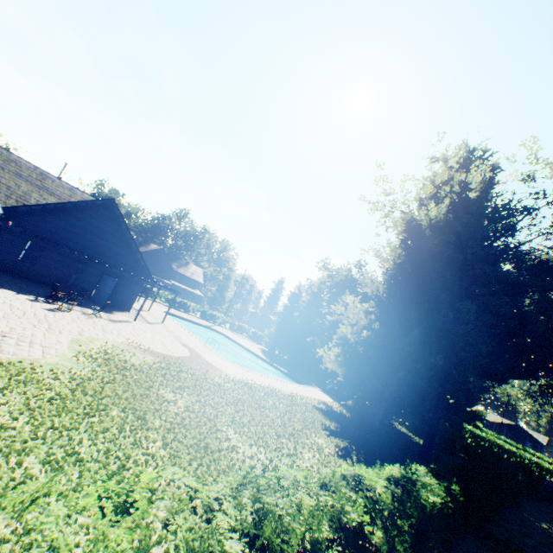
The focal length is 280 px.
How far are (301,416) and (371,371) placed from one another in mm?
7338

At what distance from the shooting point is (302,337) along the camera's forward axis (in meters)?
41.0

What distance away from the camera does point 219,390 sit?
13359 mm

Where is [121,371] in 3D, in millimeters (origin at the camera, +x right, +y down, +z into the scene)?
(-5837, 3593, 10406)

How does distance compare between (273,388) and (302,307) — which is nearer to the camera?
(273,388)

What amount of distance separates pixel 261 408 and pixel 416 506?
7850mm

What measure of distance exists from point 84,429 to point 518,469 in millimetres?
25987

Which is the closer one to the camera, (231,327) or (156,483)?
(156,483)

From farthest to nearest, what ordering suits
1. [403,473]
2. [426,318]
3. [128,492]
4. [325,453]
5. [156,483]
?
[426,318] → [325,453] → [403,473] → [156,483] → [128,492]

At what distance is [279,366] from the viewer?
31.3 m

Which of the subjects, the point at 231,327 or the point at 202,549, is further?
the point at 231,327

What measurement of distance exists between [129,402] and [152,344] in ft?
28.6

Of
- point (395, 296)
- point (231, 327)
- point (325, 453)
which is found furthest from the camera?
point (231, 327)

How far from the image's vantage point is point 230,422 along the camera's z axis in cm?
1027

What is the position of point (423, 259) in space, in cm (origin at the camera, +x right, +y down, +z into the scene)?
(1064, -122, 1997)

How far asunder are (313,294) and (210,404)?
31.9 m

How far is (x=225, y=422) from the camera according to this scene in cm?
1014

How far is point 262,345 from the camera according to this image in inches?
1875

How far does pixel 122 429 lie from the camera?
6902 millimetres

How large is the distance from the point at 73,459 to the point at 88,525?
1.52 metres

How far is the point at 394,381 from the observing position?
17.2m

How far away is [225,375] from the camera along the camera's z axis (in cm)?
1675

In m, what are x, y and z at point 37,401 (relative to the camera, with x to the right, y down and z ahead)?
(-5.66, 2.96, 6.55)
